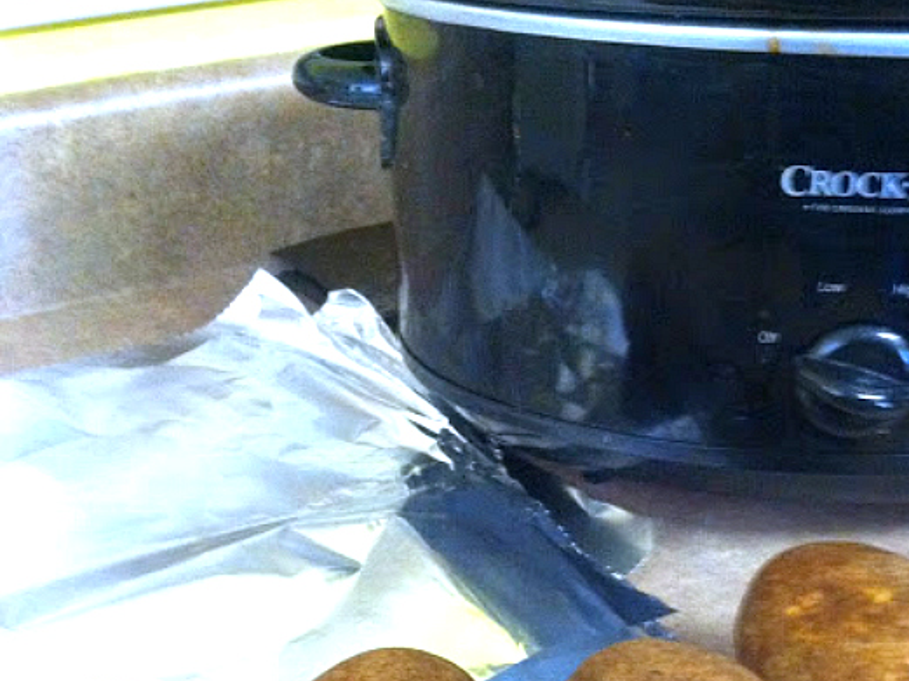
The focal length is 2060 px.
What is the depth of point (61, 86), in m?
0.981
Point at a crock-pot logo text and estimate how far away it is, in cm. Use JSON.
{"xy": [885, 183], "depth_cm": 65.8}
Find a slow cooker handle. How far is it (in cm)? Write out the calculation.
Location: (357, 82)
Opposite edges: (307, 53), (396, 112)
Apparent size = sqrt((396 - 307)^2 + (112 - 53)^2) = 107 px
True size ≈ 4.1 cm
Distance from the camera = focal length * true size / apparent size = 2060 * 4.1 / 107 = 78.9 cm
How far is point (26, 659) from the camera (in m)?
0.707
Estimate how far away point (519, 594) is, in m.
0.741
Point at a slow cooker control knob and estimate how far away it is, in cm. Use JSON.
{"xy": [857, 380], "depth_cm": 68.6}
